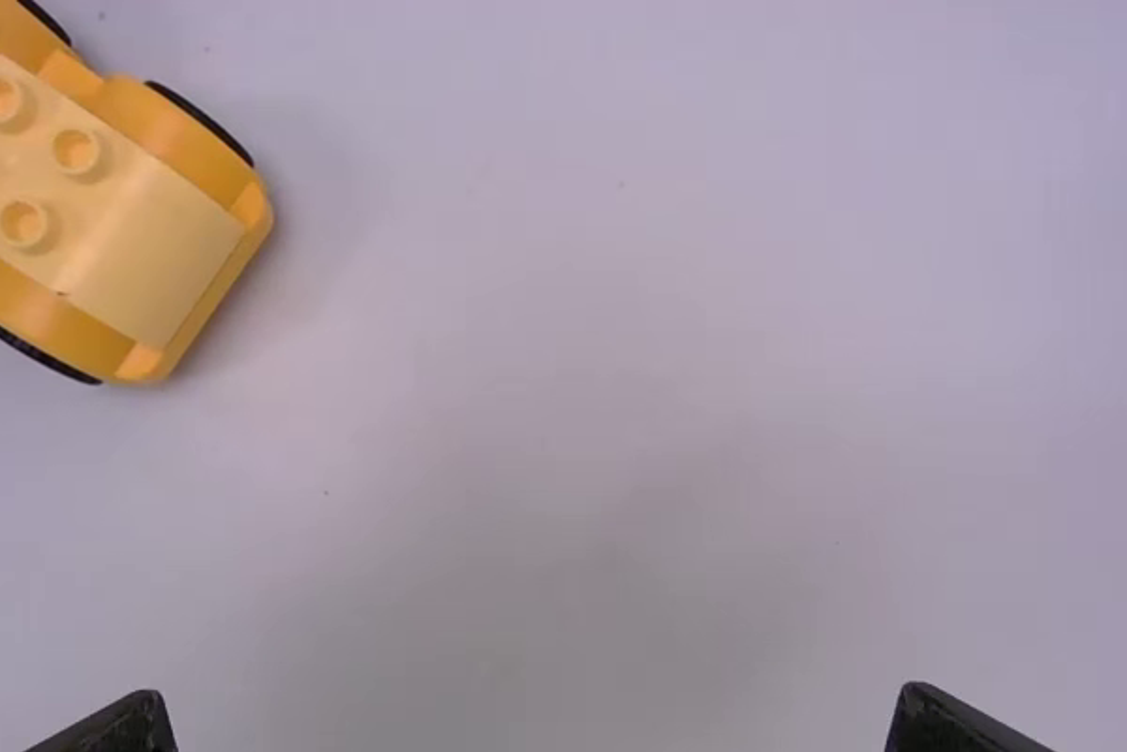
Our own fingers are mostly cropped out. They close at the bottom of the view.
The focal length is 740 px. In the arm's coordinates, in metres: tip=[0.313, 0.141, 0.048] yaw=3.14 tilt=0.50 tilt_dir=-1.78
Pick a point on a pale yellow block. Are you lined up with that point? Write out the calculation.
Pale yellow block: at (30, 177)
Spot straight below the gripper: (497, 616)
Error right in the image ≈ -0.086 m
Error up in the image ≈ 0.089 m
Image right, in the arm's axes = (cos(yaw), sin(yaw)) = (cos(3.14), sin(3.14)) = (-1.000, 0.002)
Image up, in the arm's axes = (-sin(yaw), cos(yaw)) = (-0.002, -1.000)
Move = error right * image right + error up * image up = -0.086 * (-1.000, 0.002) + 0.089 * (-0.002, -1.000) = (0.086, -0.089) m
New position = tip + move = (0.313, 0.141) + (0.086, -0.089) = (0.399, 0.052) m
Distance to move = sqrt(0.086^2 + (-0.089)^2) = 0.124 m
Lined up (within 0.02 m)? 0.124 >= 0.02, so no
